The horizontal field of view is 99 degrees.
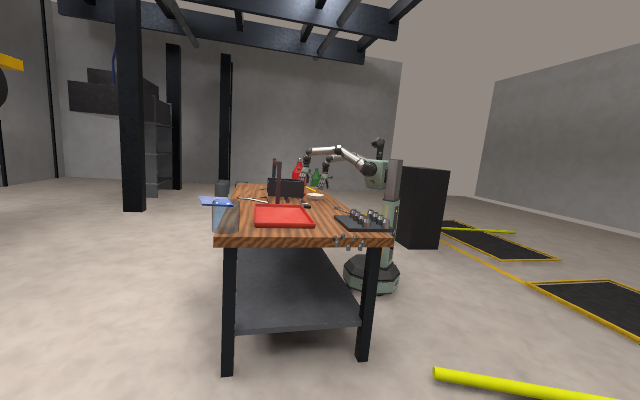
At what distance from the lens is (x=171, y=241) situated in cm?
362.5

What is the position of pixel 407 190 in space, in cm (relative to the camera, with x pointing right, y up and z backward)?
(132.0, 14.3, -416.1)

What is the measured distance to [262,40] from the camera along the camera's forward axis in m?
7.553

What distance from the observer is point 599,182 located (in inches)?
296.03

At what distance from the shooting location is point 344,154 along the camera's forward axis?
256.9 cm

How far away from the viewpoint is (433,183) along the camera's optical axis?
395.7 cm

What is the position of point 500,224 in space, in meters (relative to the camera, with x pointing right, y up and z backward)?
(4.173, -0.566, -6.378)

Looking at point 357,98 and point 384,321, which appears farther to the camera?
point 357,98

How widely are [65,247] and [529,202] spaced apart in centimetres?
1183.8

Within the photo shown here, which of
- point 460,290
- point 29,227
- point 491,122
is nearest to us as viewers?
point 460,290

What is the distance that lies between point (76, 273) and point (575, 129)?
38.103ft

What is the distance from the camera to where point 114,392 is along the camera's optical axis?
1.439 m

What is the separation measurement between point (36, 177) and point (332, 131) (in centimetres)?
819.3

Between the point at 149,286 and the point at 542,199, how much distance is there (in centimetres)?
1094.6

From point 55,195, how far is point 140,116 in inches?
112.98

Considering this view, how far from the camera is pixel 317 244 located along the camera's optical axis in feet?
4.970

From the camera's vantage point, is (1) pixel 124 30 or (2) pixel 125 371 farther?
(1) pixel 124 30

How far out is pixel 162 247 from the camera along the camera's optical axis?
3.401 metres

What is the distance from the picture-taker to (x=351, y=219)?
6.140ft

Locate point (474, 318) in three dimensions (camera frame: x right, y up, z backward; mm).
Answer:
(1347, -1033, -2406)

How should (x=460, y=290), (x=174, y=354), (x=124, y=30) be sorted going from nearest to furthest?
(x=174, y=354) → (x=460, y=290) → (x=124, y=30)

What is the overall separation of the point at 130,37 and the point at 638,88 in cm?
1116.0

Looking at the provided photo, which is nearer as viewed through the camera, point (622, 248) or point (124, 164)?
point (124, 164)
